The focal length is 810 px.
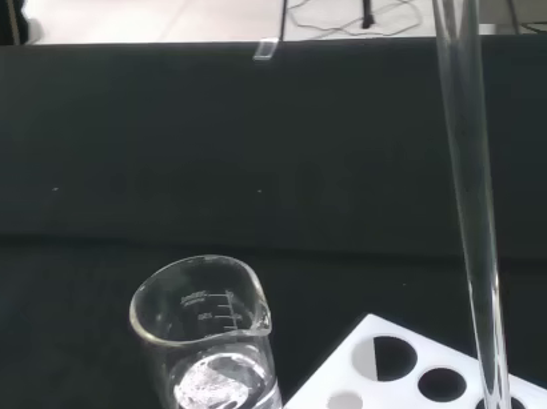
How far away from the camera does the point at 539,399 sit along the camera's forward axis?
0.35 metres

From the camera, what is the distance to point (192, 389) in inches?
16.60

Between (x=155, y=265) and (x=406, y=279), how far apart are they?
0.600ft

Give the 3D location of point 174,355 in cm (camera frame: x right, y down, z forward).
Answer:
(-4.9, 7.4, 40.1)

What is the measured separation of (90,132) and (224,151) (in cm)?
14.1

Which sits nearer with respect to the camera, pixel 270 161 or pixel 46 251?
pixel 46 251

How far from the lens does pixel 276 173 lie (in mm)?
673

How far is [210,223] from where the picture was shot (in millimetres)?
632

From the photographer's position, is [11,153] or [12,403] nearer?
[12,403]

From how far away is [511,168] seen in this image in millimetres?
636

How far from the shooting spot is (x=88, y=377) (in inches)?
20.38

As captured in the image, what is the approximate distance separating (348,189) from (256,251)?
3.82 inches

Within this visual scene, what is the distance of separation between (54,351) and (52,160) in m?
0.24

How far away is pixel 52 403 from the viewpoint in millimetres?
504

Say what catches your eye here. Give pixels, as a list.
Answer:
- glass rod (472,228)
- small glass beaker (206,355)

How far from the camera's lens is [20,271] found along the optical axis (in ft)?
2.02

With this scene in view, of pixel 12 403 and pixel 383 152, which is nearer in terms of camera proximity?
pixel 12 403

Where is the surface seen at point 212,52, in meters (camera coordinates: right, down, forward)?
(-0.064, -0.161, 0.872)
